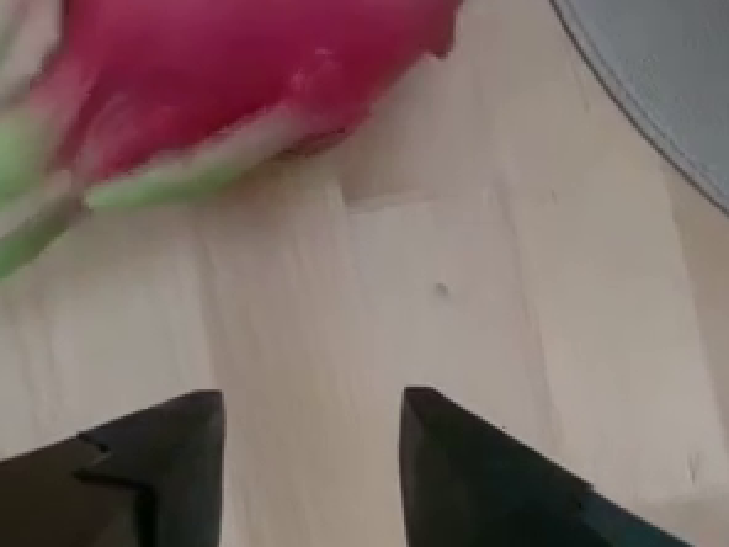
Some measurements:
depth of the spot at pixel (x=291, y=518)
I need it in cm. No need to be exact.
22
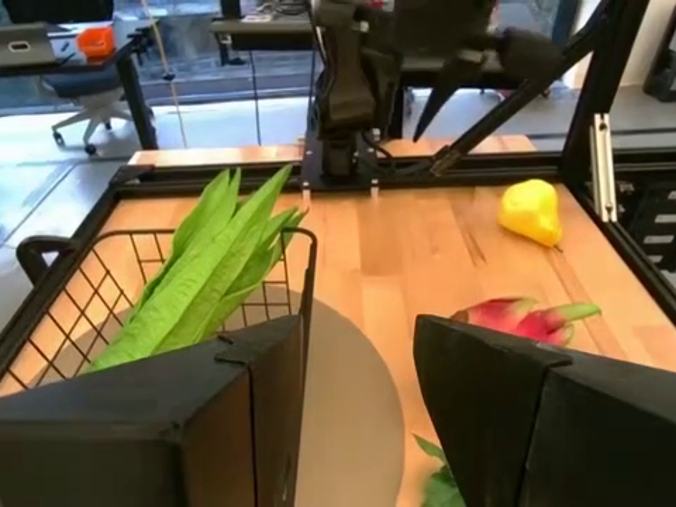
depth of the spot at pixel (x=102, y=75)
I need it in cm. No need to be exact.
263
